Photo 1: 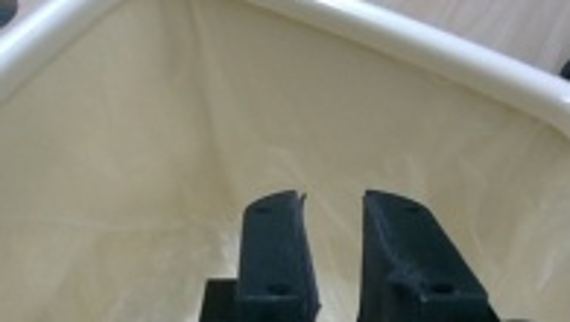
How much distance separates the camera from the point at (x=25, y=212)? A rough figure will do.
18 centimetres
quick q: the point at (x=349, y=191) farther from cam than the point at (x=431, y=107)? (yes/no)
yes
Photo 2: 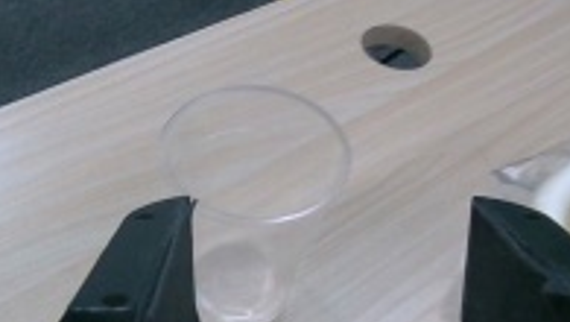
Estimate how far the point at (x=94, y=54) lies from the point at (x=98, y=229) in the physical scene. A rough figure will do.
117 centimetres
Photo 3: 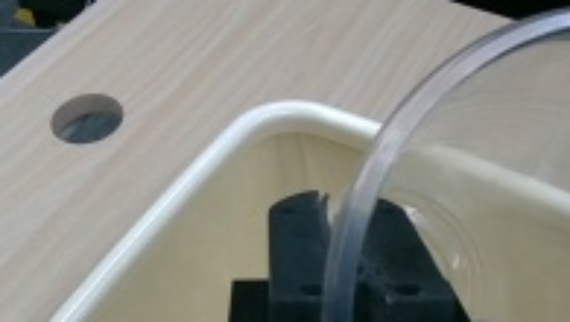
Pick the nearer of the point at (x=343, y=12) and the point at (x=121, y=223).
the point at (x=121, y=223)
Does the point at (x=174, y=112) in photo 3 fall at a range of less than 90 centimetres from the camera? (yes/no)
yes
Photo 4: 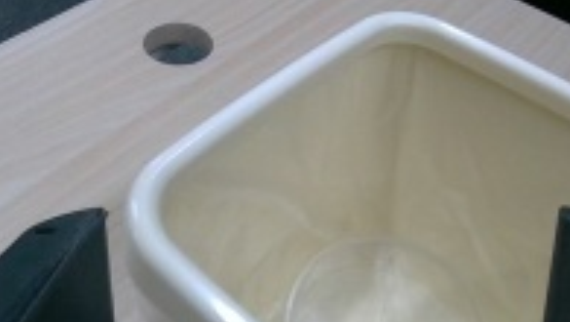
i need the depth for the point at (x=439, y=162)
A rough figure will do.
28 centimetres
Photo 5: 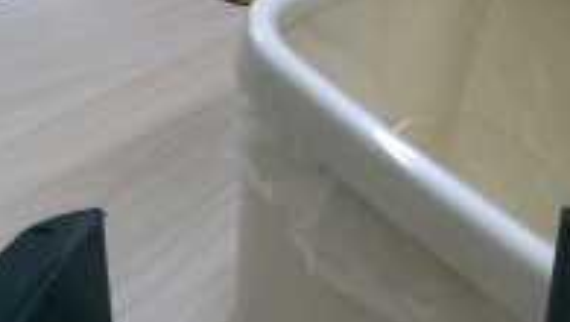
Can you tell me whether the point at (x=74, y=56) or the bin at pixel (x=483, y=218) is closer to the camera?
the bin at pixel (x=483, y=218)
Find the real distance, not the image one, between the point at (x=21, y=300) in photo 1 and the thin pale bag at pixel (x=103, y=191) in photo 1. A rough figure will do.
4 centimetres
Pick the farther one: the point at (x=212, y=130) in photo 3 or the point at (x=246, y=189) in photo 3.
the point at (x=212, y=130) in photo 3
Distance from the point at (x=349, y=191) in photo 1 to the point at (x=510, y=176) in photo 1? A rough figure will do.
6 centimetres
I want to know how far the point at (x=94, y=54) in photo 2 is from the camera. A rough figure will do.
141 centimetres
